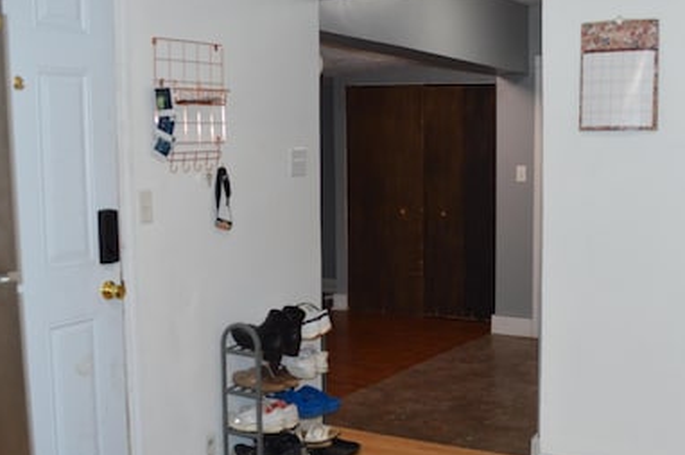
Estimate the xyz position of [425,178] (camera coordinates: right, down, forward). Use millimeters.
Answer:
(709, -419, 7700)

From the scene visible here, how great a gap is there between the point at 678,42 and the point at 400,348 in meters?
3.57

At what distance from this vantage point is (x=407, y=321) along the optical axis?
25.0 ft

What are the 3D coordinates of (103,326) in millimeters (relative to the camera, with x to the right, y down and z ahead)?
(-841, 351, 3283)

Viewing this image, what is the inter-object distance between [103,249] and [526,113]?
4397 millimetres

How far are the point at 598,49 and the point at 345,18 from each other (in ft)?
5.40

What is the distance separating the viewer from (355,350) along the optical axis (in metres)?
6.49

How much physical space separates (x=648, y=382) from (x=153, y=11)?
2409 millimetres

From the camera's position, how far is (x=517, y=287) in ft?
22.8

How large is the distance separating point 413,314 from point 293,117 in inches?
156

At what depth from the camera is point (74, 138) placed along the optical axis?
10.3 feet

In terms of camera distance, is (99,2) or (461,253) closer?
(99,2)

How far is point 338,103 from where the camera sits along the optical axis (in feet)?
26.8

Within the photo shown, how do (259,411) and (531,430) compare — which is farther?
(531,430)

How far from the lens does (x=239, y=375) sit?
377 centimetres

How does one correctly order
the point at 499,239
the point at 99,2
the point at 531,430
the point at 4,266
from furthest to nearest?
the point at 499,239, the point at 531,430, the point at 99,2, the point at 4,266

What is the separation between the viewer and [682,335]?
3533 mm

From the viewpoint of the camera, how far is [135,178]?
11.0 ft

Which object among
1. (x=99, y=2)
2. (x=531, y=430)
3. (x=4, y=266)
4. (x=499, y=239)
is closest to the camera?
(x=4, y=266)

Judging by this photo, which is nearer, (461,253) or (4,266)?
(4,266)

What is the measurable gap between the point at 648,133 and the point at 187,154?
5.95ft

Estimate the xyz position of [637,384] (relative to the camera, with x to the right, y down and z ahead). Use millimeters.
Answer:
(1203, 640, 3640)

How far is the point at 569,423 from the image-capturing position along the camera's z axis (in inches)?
149
